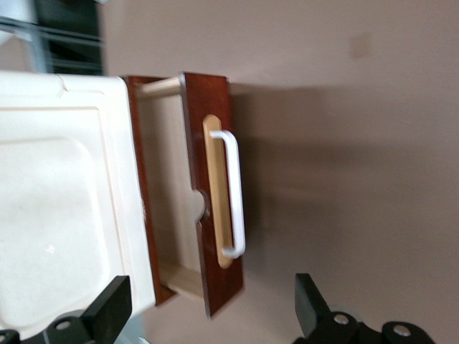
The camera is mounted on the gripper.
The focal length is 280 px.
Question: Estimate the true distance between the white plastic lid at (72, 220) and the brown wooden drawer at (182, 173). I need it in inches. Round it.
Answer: Approx. 7in

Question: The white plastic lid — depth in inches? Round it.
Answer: Approx. 13in

